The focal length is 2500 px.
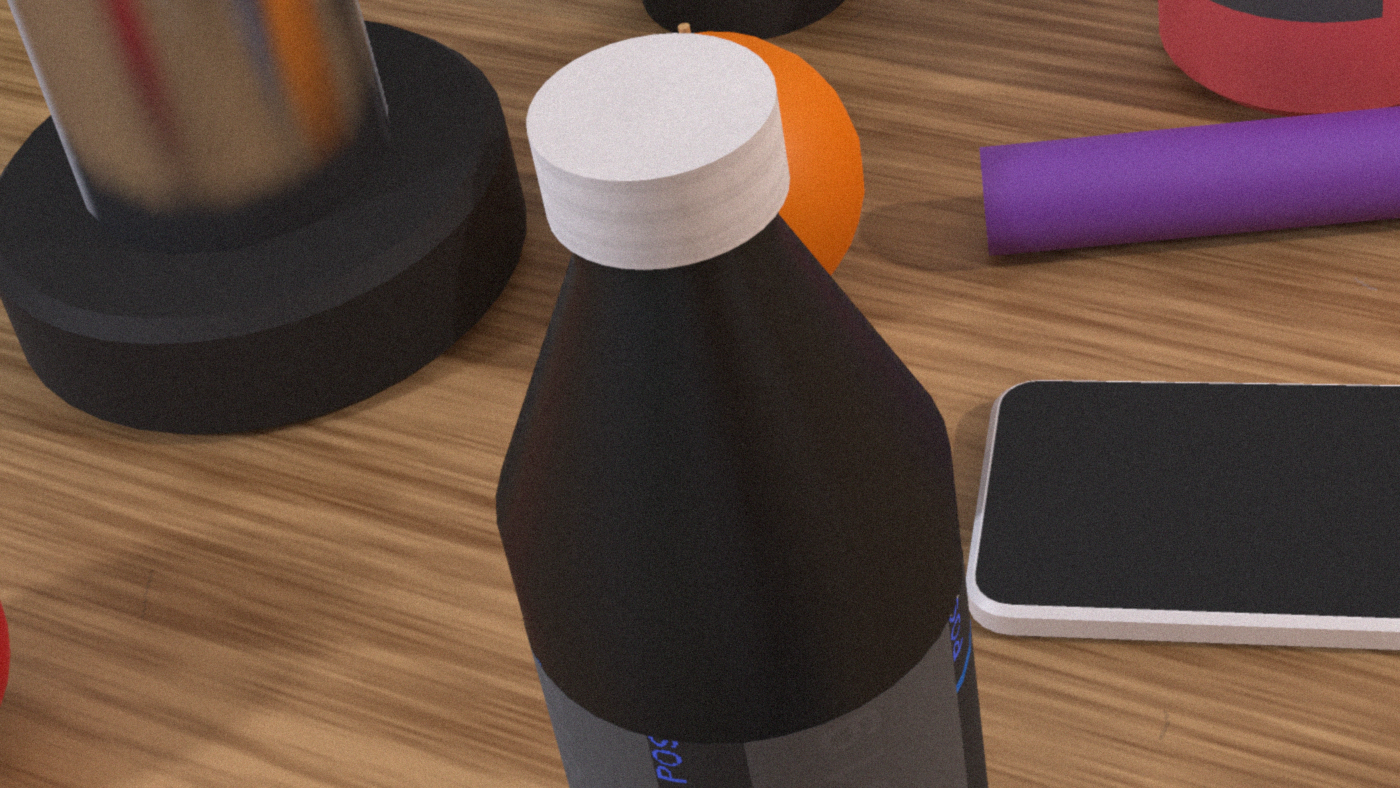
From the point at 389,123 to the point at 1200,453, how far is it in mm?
210

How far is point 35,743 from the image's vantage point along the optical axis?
1.664ft

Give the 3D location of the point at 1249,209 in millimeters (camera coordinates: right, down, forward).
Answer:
(123, -41, 558)

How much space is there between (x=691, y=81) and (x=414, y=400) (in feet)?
0.930

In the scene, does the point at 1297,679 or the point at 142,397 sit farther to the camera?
the point at 142,397

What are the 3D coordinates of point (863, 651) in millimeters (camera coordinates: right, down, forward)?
(21, 33, 320)

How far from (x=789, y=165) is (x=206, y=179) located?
0.130 m

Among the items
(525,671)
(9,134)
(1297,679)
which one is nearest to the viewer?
(1297,679)

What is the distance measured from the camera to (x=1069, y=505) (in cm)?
50.4

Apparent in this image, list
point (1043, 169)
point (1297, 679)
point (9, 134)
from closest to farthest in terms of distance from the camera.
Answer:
point (1297, 679) < point (1043, 169) < point (9, 134)

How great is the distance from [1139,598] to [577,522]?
197 mm

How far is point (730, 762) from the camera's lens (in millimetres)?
327

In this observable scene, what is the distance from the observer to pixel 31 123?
0.684m

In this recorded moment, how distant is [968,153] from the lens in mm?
611

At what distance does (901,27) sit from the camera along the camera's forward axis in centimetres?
65.7

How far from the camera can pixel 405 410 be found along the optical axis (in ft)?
1.867

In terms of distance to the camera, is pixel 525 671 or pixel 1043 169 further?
pixel 1043 169

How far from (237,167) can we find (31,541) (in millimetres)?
95

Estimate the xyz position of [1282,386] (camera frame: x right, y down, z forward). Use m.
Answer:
(0.121, -0.002, 0.521)

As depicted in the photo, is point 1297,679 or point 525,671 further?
point 525,671

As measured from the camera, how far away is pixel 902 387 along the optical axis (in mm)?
324

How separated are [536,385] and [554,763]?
0.178 metres

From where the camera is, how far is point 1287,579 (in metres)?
0.480
